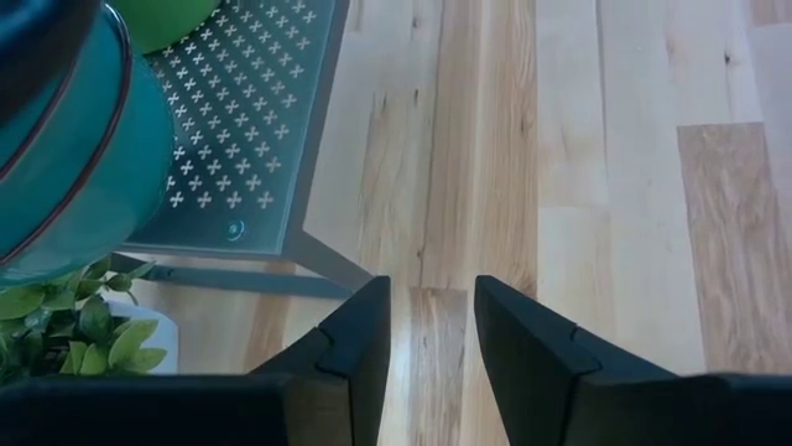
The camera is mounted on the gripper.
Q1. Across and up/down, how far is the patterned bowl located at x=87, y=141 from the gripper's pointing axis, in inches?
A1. Go 4.1 inches to the left and 1.5 inches up.

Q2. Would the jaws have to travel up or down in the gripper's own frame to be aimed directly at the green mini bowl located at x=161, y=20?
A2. The gripper should go up.

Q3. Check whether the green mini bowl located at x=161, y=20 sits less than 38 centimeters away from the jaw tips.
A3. yes

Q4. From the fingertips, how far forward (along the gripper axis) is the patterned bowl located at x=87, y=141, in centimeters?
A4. 2.5 centimeters along the approach axis.

